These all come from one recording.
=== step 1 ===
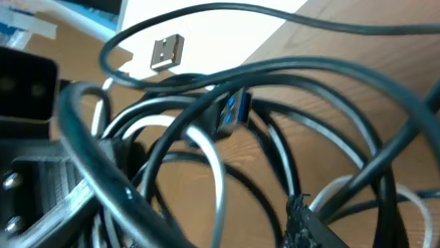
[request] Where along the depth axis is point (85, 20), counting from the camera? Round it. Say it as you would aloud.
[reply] one hundred four centimetres
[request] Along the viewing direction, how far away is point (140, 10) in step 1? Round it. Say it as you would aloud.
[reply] eighty-eight centimetres
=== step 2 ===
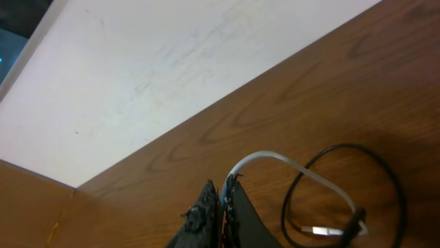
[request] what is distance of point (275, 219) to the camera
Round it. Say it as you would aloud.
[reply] twenty-nine centimetres
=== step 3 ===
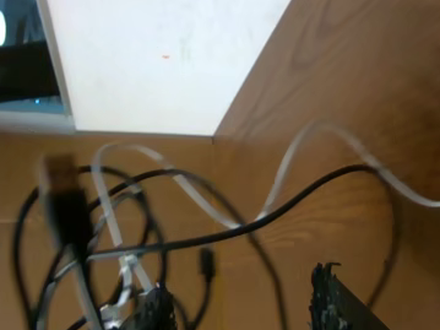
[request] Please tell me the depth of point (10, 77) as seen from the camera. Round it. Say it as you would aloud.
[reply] eighty-five centimetres
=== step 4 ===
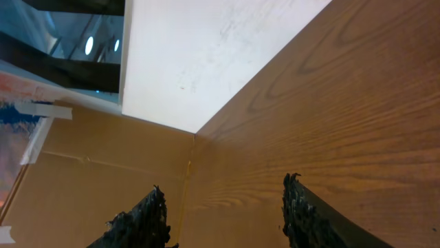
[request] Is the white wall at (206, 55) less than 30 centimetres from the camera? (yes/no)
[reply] no
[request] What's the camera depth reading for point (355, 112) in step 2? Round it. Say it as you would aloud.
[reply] thirty centimetres
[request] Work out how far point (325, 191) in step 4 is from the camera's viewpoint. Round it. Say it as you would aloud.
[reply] thirty-two centimetres
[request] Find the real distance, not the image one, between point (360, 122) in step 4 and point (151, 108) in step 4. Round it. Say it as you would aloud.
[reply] seventy-eight centimetres
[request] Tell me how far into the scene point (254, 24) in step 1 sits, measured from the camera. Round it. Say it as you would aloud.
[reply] seventy-eight centimetres
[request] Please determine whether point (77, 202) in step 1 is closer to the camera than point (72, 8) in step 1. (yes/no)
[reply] yes
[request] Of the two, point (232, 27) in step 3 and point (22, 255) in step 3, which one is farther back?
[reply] point (22, 255) in step 3
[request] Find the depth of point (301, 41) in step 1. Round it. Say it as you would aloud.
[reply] sixty centimetres
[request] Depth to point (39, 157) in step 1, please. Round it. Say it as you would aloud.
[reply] fifteen centimetres
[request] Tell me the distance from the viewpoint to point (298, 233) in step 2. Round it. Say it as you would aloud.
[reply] twenty-seven centimetres
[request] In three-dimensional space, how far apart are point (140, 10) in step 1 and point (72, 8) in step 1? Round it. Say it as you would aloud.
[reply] thirty-one centimetres
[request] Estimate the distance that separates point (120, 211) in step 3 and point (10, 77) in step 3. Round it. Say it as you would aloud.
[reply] thirty-seven centimetres
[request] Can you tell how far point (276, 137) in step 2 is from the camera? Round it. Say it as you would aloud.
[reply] thirty-seven centimetres
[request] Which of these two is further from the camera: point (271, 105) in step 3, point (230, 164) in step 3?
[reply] point (230, 164) in step 3
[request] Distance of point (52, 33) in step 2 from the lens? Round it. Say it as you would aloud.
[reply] forty-four centimetres
